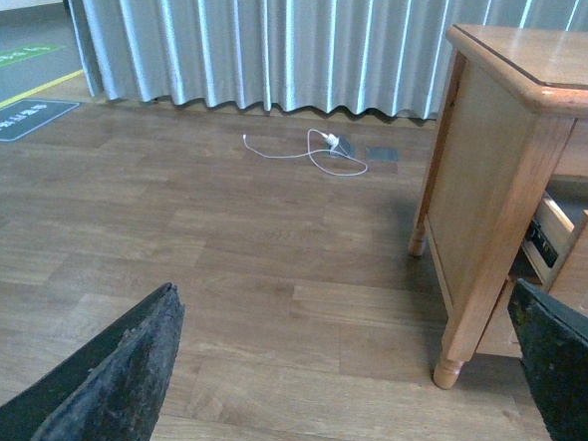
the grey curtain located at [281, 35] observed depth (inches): 63.5
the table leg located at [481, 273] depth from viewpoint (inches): 20.2
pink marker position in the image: Not found
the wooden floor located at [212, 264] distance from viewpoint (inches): 37.4
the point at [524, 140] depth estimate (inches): 16.2
